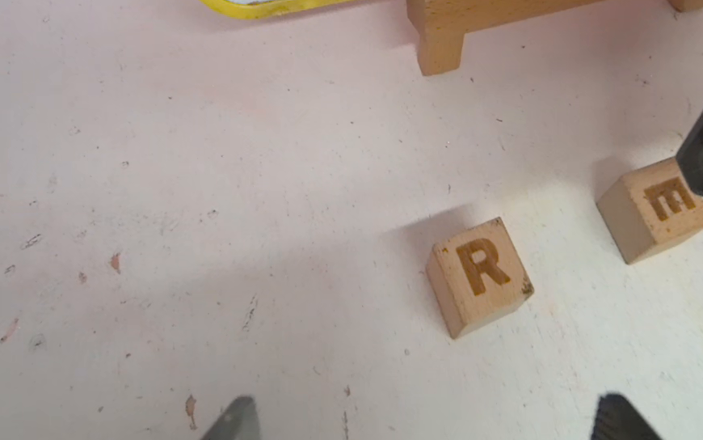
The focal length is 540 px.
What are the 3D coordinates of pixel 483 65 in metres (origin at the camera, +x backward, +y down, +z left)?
(-0.261, -0.074, -0.068)

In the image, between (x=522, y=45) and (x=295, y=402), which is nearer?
(x=295, y=402)

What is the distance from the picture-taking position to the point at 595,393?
8.32 inches

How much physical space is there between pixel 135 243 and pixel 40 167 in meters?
0.054

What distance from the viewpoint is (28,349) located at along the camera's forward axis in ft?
0.736

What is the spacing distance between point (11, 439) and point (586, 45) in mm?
286

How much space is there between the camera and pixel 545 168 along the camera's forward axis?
242 mm

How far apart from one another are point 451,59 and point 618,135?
0.089m

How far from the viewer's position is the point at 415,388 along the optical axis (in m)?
0.215

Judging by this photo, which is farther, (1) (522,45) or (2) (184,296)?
(1) (522,45)

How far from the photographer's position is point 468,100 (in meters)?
0.255

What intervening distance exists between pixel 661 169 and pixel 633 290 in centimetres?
5.0

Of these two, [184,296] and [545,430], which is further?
[184,296]

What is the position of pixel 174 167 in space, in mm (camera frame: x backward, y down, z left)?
(-247, -23, 75)

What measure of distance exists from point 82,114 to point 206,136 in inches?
2.18

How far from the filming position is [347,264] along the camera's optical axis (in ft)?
0.758

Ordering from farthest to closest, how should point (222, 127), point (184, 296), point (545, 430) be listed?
point (222, 127), point (184, 296), point (545, 430)

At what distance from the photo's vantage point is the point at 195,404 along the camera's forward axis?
0.217 meters

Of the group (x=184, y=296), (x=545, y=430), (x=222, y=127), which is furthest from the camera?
(x=222, y=127)

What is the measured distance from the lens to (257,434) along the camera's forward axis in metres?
0.108

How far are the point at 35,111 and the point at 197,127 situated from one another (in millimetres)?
71

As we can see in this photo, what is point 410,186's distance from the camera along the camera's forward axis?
0.241 meters

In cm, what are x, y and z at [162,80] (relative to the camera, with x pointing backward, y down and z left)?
(-26.1, -6.3, 8.6)
